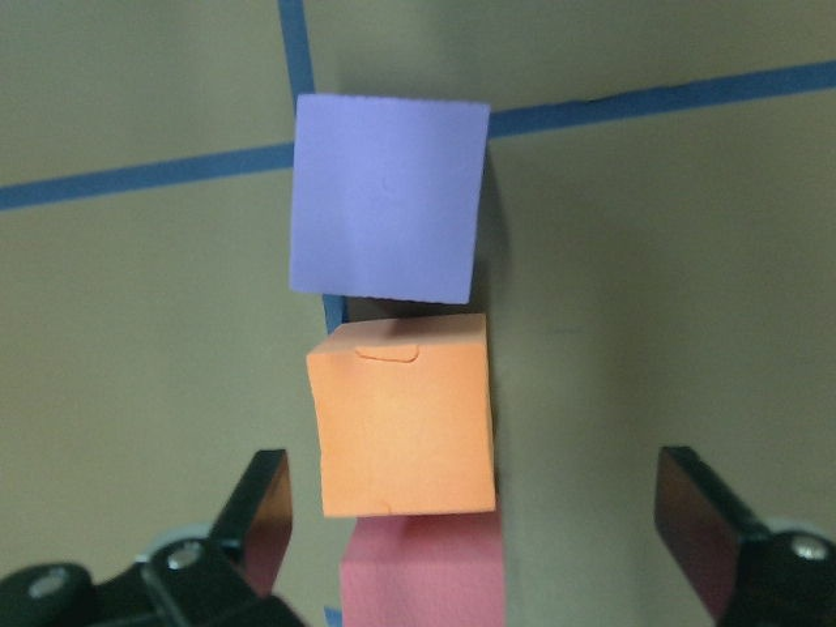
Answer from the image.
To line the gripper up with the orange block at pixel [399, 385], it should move 0.9 inches left and 0.3 inches up.
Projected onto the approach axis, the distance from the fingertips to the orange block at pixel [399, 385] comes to 1.5 inches.
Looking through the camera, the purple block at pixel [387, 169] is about 7.0 inches away.
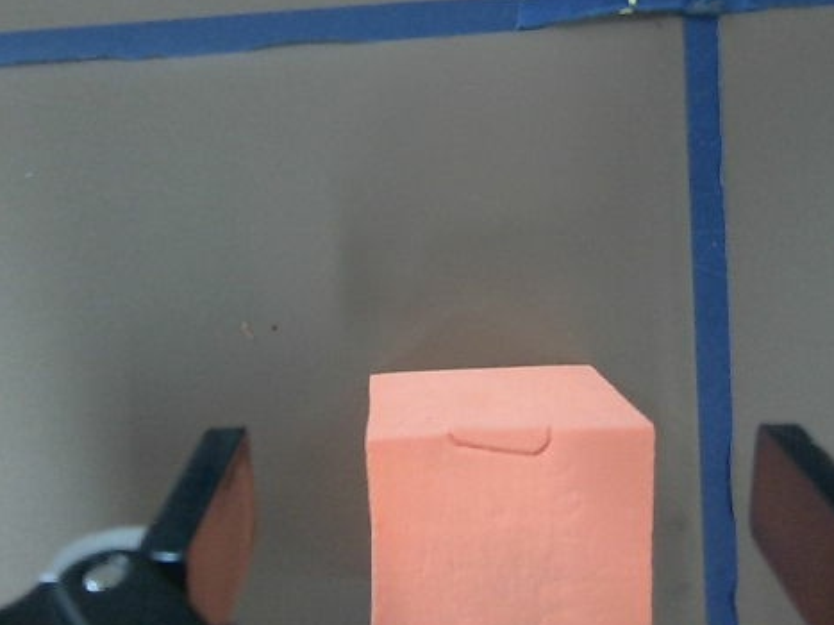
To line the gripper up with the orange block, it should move 0.1 inches right and 0.3 inches down.
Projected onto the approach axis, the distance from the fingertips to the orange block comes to 0.2 inches.
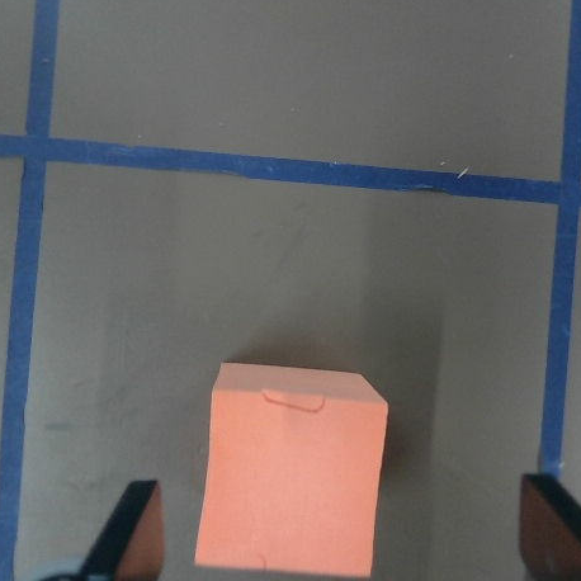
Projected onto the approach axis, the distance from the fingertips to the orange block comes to 1.6 inches.
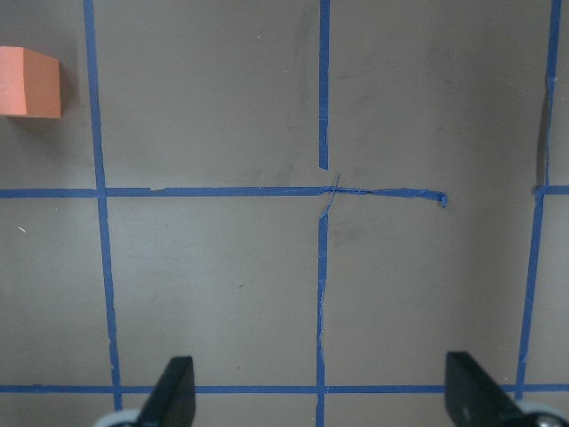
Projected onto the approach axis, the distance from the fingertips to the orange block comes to 9.4 inches.
